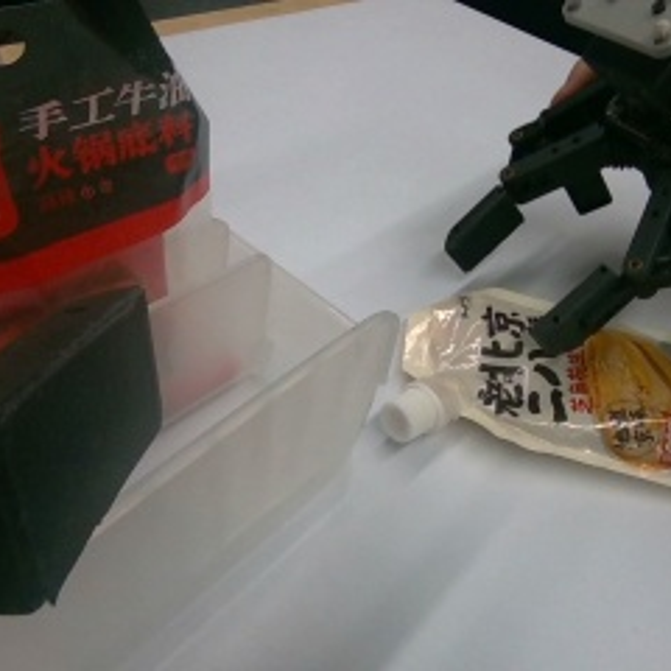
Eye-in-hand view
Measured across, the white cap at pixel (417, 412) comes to 0.023 metres.
